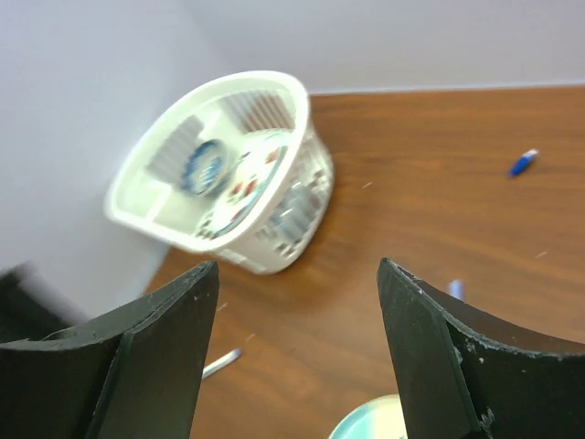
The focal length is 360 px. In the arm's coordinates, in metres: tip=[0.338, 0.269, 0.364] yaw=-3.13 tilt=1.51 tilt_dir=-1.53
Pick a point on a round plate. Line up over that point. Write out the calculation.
Round plate: pixel (377, 420)
Where the gripper would land: (445, 400)
Gap right in the image ≈ -0.079 m
Gap up in the image ≈ -0.016 m
Image right, in the arm's axes = (cos(yaw), sin(yaw)) = (cos(-3.13), sin(-3.13)) = (-1.000, -0.012)
Image up, in the arm's axes = (-sin(yaw), cos(yaw)) = (0.012, -1.000)
Move = gap right * image right + gap up * image up = -0.079 * (-1.000, -0.012) + (-0.016) * (0.012, -1.000) = (0.079, 0.017) m
Target = tip + move = (0.338, 0.269) + (0.079, 0.017) = (0.417, 0.286) m
Distance to move = sqrt(0.079^2 + 0.017^2) = 0.081 m
Lined up already (within 0.02 m)? 0.081 >= 0.02, so no
